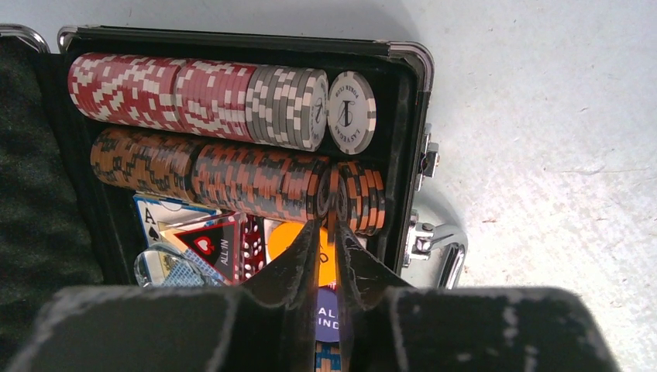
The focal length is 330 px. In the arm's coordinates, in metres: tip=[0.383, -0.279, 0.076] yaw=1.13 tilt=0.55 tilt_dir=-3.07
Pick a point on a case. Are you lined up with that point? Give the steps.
Case: at (395, 63)
Spot straight below the gripper: (335, 213)
Gap right in the picture: about 0.023 m
Gap up in the picture: about 0.067 m
Picture right, in the arm's axes = (cos(yaw), sin(yaw)) = (cos(1.13), sin(1.13)) = (0.427, 0.904)
Picture up, in the arm's axes = (-sin(yaw), cos(yaw)) = (-0.904, 0.427)
Move = gap right * picture right + gap up * picture up = 0.023 * (0.427, 0.904) + 0.067 * (-0.904, 0.427) = (-0.051, 0.049) m
Target = tip + move = (0.383, -0.279) + (-0.051, 0.049) = (0.332, -0.230) m
Distance to move = sqrt((-0.051)^2 + 0.049^2) = 0.071 m
Lined up (within 0.02 m)? 0.071 >= 0.02, so no
